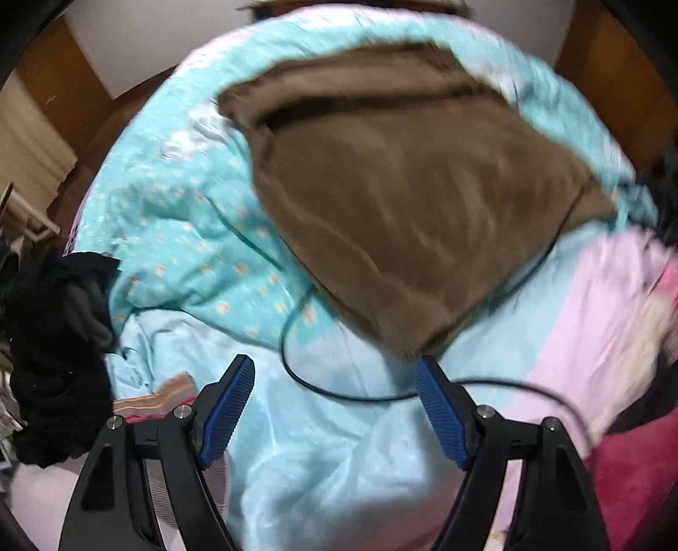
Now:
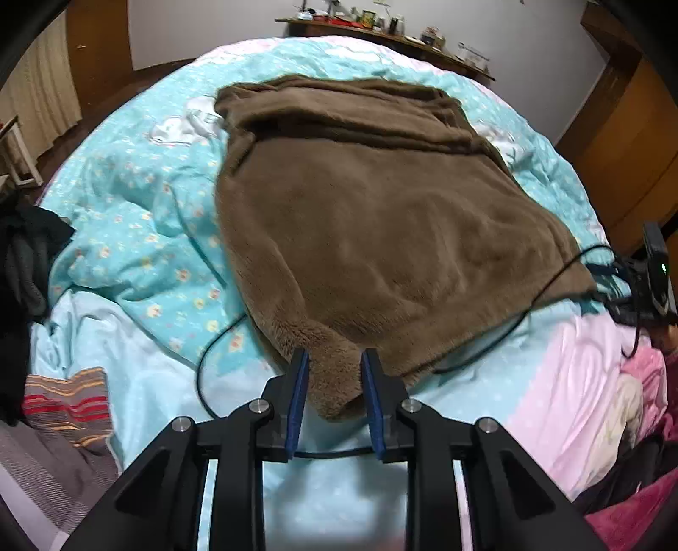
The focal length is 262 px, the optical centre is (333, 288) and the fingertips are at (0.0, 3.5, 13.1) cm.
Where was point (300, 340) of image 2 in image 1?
[377, 298]
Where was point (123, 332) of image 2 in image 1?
[197, 335]
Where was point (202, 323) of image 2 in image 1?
[271, 306]
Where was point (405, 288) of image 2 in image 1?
[444, 239]
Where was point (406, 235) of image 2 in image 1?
[434, 190]
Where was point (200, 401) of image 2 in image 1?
[288, 374]
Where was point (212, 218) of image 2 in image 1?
[256, 212]
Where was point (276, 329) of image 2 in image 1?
[355, 293]
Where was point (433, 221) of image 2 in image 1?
[454, 171]
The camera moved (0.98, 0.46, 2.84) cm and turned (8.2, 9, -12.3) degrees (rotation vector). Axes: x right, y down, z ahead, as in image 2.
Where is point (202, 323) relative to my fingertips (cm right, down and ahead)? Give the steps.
Same point in image 1: (271, 306)
Lens distortion: too large to triangulate
Depth ≈ 22.1 cm
Right of the camera ≈ -12.2 cm
Down from the camera ≈ 3.2 cm
Offset = (right, down, depth) - fingertips = (-12.2, 3.2, 22.1) - (0.0, 3.5, 13.1) = (-12.2, -0.3, 9.0) cm
Is that point where the fingertips would close? no
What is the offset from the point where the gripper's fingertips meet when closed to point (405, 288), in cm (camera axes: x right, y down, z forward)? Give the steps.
Same point in image 1: (444, 239)
Lens distortion: small
Without the rotation = (444, 239) rotated by (-8.2, -9, 12.3) degrees = (401, 297)
Disparity in y = 297 - 288 = 9 px, too small to triangulate
Depth ≈ 18.2 cm
Right of the camera = (x - centre x) · depth / focal length = (405 - 333) · 18.2 / 262 = 5.0 cm
Down from the camera = (y - centre y) · depth / focal length = (288 - 288) · 18.2 / 262 = 0.0 cm
Offset = (right, down, depth) - fingertips = (5.0, 0.0, 18.2) - (0.0, 3.5, 13.1) = (5.0, -3.5, 5.1) cm
Is that point where the fingertips would close? no
